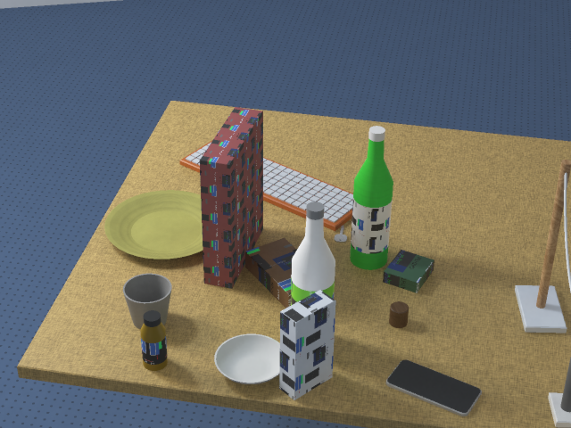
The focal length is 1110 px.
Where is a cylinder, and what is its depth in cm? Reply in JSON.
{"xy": [399, 315], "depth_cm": 204.9}
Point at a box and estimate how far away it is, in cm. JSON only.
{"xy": [232, 196], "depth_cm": 205.3}
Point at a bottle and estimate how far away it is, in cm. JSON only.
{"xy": [153, 341], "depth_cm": 192.7}
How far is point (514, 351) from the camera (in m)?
2.018
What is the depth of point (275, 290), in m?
2.130
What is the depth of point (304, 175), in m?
2.477
